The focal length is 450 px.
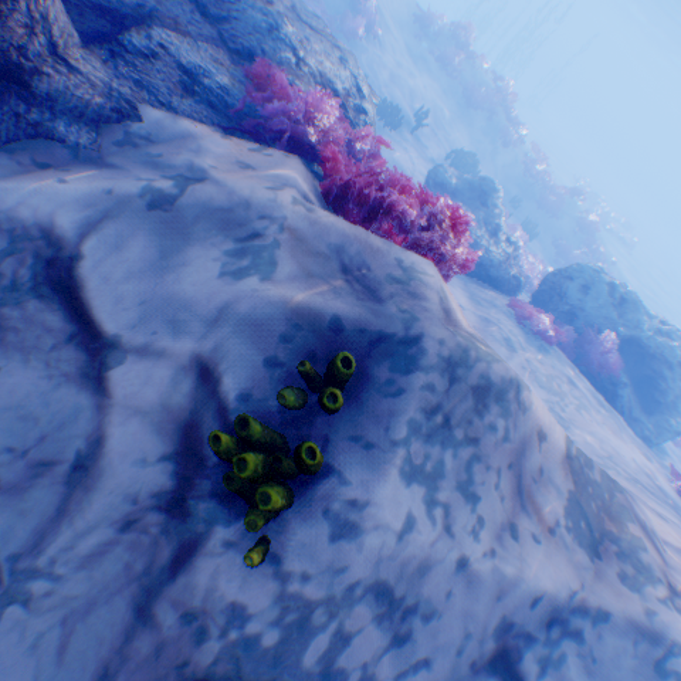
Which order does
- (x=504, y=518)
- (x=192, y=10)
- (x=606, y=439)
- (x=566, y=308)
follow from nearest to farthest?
(x=504, y=518), (x=192, y=10), (x=606, y=439), (x=566, y=308)

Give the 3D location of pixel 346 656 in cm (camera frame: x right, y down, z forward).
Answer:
(5, 198, 295)

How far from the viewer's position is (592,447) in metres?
7.87

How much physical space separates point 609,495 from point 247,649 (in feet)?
11.4

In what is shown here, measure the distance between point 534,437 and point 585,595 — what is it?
1.22 m

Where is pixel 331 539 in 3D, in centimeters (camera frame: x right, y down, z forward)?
(-5, 121, 284)

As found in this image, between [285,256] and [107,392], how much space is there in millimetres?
1471

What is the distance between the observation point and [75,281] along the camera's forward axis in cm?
325

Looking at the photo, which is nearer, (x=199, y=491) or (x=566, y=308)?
(x=199, y=491)

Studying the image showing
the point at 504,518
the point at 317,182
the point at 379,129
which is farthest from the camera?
the point at 379,129

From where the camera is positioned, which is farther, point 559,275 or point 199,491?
point 559,275

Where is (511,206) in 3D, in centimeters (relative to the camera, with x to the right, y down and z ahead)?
(837, -654, 2136)

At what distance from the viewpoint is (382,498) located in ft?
9.49

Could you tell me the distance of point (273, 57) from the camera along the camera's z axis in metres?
5.47

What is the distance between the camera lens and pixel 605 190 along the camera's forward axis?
46.1 meters

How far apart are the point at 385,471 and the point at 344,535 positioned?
0.45 meters

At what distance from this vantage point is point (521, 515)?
3443mm

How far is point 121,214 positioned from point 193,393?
148 centimetres

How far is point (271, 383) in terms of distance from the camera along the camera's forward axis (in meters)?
3.06

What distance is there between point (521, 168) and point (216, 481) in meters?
24.0

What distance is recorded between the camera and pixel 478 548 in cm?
310

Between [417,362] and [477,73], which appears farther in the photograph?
[477,73]

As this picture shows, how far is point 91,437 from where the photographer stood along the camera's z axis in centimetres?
299
